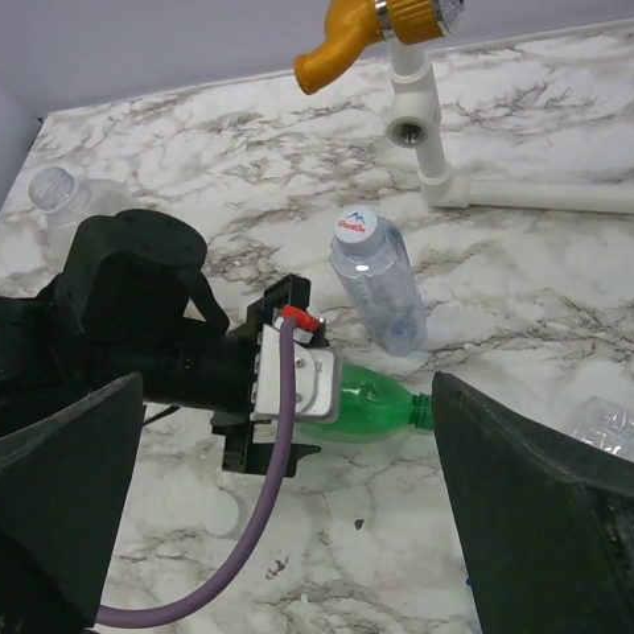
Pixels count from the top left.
**Which of right or left would make the claim 'the green bottle at column 375, row 408 isn't on the gripper's ___' a lie, judging by the camera view?
[A] left
[B] right**
B

**Is the statement 'the white cap at column 358, row 231 is to the left of the gripper, as the camera sees it' false or true?
[A] false
[B] true**
A

